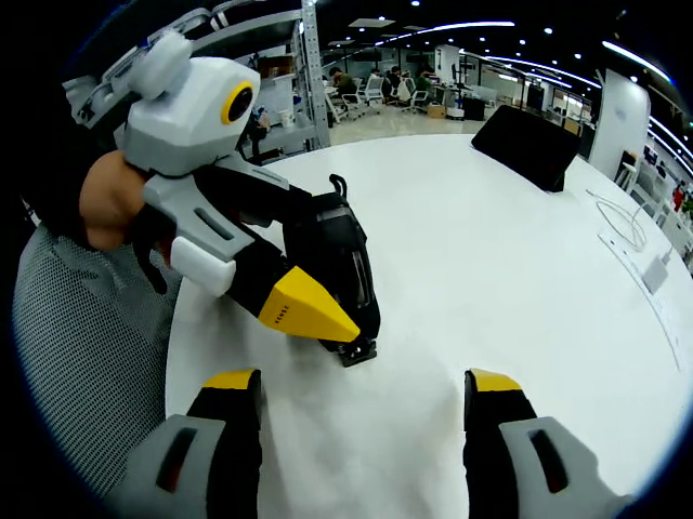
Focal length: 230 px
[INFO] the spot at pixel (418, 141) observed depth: 45.7 cm.
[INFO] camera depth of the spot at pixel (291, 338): 16.5 cm.
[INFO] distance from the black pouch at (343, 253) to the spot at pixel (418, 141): 46.2 cm.
